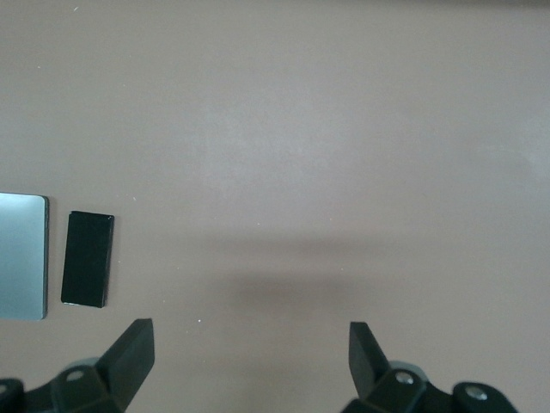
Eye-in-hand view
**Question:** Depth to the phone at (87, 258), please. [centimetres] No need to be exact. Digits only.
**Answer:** 55

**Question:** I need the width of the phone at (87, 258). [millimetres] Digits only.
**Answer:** 74

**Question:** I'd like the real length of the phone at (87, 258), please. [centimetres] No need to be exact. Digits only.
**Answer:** 16

